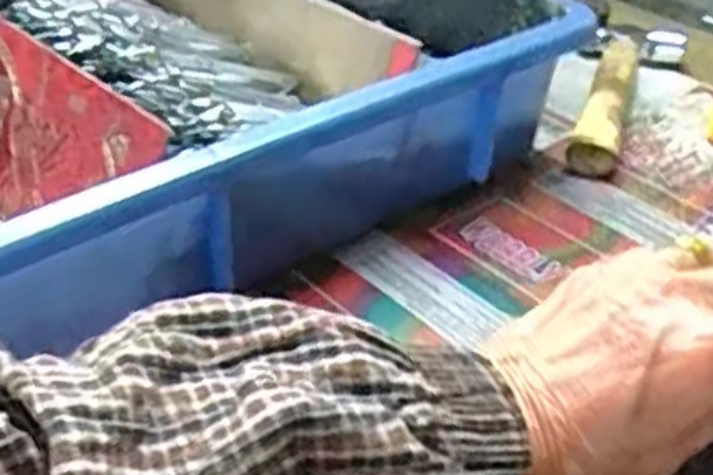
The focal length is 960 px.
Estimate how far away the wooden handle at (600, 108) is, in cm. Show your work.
Edges: (625, 36), (587, 177)
Physical span ≈ 7.9 cm
Span in the image = sqrt((625 - 587)^2 + (177 - 36)^2) = 146 px
Depth = focal length * physical span / span in the image = 960 * 7.9 / 146 = 51.9 cm
